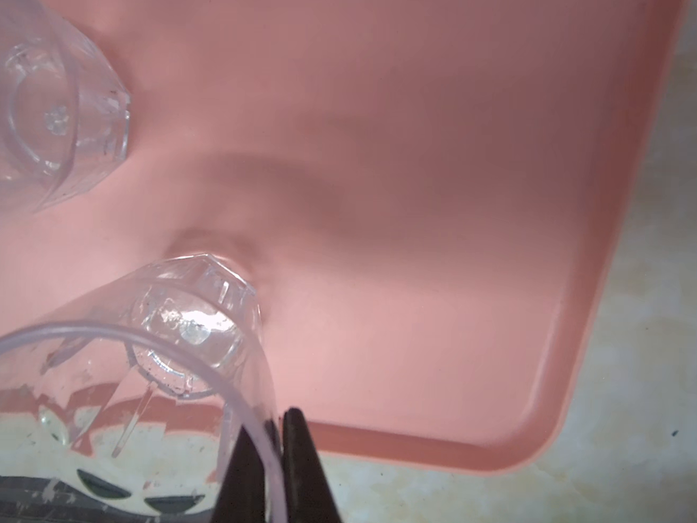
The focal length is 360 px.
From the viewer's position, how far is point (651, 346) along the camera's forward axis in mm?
215

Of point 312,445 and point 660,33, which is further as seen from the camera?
point 660,33

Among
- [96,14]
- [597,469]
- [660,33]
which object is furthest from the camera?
[597,469]

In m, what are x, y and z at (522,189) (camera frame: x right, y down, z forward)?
(0.075, -0.031, 0.178)

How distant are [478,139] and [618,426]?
0.526 feet

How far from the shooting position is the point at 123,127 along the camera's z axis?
5.39 inches

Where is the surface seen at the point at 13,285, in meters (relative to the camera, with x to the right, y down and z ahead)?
(-0.163, 0.012, 0.147)

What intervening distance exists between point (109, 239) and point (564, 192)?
21.0 centimetres

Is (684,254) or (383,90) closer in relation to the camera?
(383,90)

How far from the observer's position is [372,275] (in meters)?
0.18

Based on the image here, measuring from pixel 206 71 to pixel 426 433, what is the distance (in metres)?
0.20

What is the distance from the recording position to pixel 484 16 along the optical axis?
0.509ft

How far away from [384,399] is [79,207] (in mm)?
174

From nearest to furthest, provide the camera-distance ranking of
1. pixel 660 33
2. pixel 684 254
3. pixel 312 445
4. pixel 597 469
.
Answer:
pixel 312 445
pixel 660 33
pixel 684 254
pixel 597 469

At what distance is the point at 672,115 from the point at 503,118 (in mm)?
74

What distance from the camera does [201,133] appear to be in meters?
0.15

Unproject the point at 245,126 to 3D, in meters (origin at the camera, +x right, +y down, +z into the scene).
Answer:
(-0.046, -0.056, 0.148)

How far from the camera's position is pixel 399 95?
0.16 metres

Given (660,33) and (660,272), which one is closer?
(660,33)

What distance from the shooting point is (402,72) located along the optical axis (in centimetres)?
15.5

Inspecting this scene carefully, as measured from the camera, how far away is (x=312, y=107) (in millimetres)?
152

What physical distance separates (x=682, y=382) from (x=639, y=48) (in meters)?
0.15

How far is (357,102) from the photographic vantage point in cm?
15.5
